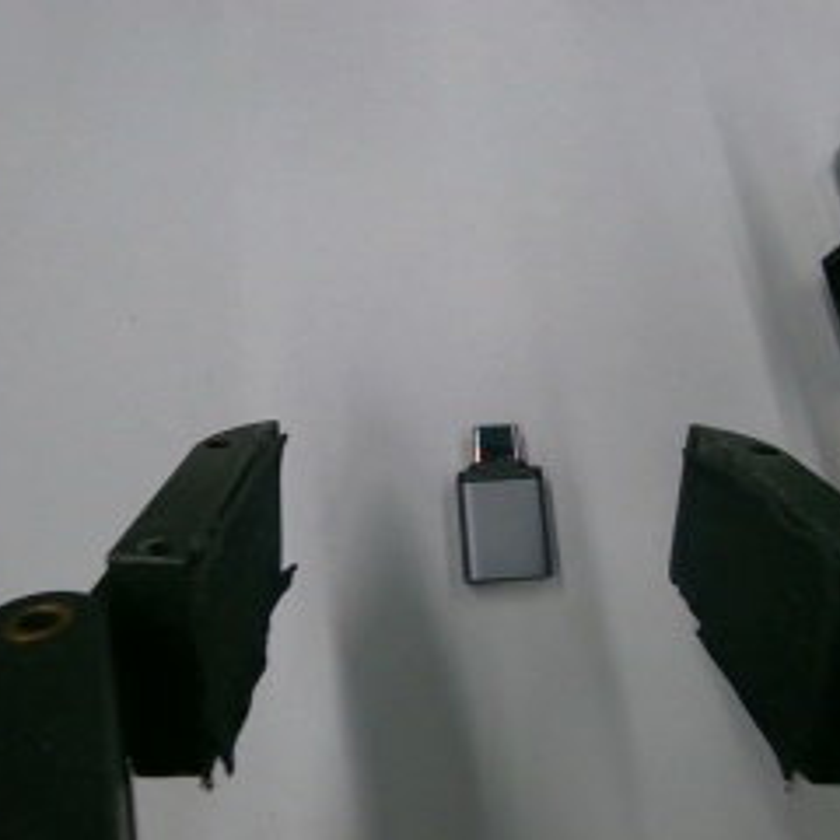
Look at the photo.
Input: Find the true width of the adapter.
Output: 1.4 cm
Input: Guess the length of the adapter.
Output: 2.6 cm
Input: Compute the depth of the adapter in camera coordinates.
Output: 12.6 cm
